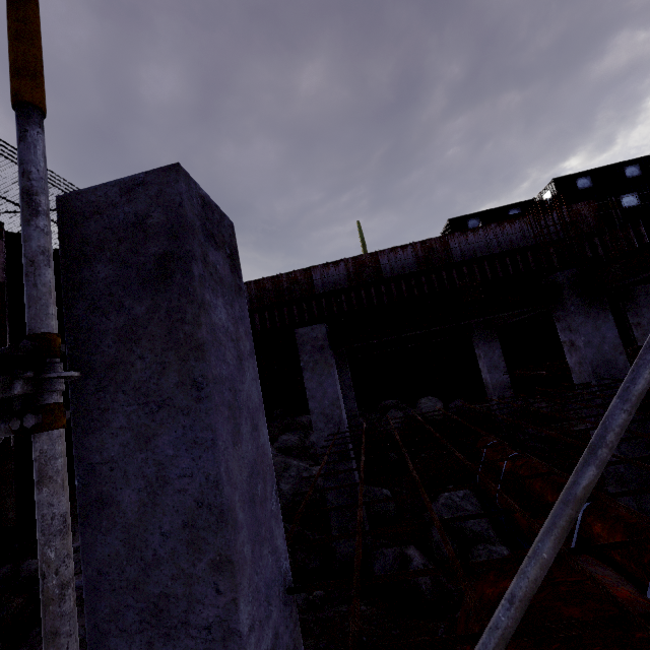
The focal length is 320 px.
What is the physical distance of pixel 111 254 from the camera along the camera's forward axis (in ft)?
4.62

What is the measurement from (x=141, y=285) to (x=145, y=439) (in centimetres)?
62

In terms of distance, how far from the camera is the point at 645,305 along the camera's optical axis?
10.2 m

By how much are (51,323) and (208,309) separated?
53 cm

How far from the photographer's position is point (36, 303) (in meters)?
1.03

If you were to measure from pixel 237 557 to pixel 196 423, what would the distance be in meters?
0.51

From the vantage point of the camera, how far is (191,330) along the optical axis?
1.31 meters

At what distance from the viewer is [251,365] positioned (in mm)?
1787

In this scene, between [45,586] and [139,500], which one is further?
[139,500]

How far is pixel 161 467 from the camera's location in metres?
1.25

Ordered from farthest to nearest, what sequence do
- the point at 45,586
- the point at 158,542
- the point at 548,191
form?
the point at 548,191
the point at 158,542
the point at 45,586

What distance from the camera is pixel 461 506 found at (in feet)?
22.7

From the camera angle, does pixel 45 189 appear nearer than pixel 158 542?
Yes

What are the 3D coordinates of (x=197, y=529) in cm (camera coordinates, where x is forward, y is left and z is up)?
(120, 47, -76)

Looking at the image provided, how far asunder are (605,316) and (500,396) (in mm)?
5304

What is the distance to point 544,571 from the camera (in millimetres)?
812

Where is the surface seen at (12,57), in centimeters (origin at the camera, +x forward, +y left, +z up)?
(116, 111, 95)

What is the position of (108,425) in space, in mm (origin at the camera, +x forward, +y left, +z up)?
(1304, 870, -401)

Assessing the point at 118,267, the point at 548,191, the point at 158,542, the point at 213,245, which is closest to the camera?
the point at 158,542

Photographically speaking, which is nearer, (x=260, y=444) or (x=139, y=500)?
(x=139, y=500)

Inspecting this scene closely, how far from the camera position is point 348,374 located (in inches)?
436

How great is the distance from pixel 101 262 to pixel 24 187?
374 mm

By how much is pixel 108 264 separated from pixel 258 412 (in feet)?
3.25
